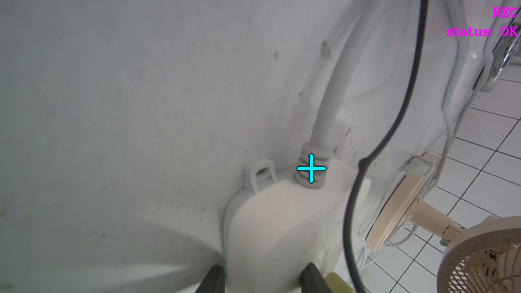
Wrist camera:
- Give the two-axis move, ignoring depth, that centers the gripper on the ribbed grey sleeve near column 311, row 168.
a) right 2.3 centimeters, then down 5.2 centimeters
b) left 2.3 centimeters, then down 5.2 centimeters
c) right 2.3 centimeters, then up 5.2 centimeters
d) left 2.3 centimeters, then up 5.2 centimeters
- c) right 2.3 centimeters, then up 5.2 centimeters
